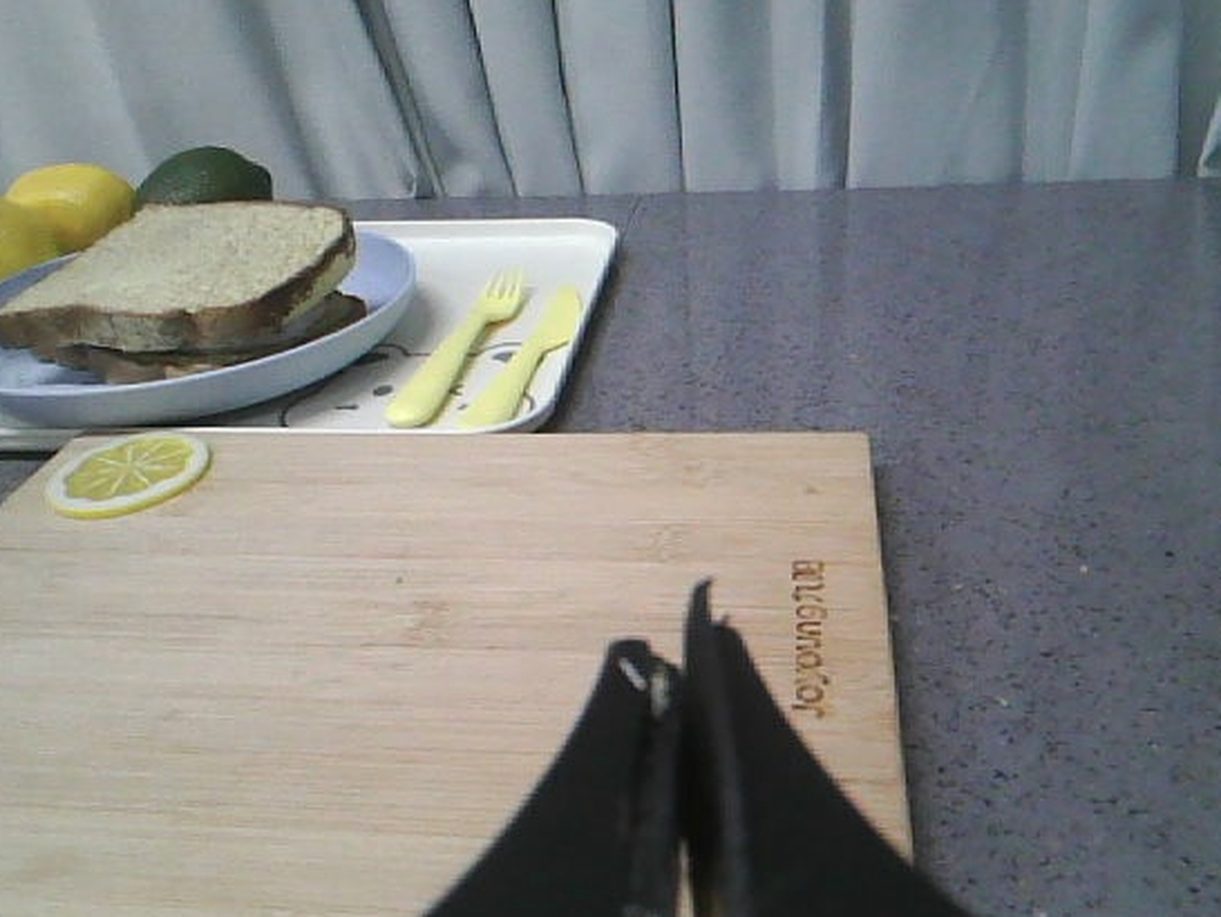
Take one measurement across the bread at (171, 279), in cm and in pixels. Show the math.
Physical span ≈ 14.3 cm
Edges: (30, 287), (349, 270)
Span in pixels = √((349 − 30)² + (287 − 270)²) = 319 px
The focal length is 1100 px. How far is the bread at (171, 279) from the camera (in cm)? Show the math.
Depth = focal length × physical span ÷ span in pixels = 1100 × 14.3 ÷ 319 = 49.3 cm
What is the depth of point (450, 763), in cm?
29.4
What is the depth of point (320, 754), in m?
0.300
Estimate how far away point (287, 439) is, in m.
0.456
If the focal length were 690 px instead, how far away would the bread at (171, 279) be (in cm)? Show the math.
Depth = focal length × physical span ÷ span in pixels = 690 × 14.3 ÷ 319 = 30.9 cm
